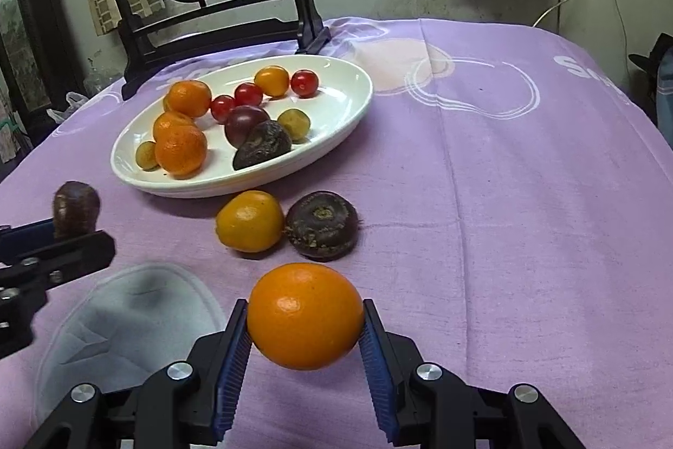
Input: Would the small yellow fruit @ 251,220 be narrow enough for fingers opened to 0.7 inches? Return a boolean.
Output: false
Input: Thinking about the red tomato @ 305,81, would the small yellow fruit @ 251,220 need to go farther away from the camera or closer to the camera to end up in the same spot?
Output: farther
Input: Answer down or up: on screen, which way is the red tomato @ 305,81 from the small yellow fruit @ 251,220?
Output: up
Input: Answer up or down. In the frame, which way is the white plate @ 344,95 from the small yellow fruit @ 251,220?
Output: up
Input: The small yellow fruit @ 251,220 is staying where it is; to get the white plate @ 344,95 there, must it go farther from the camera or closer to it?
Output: closer
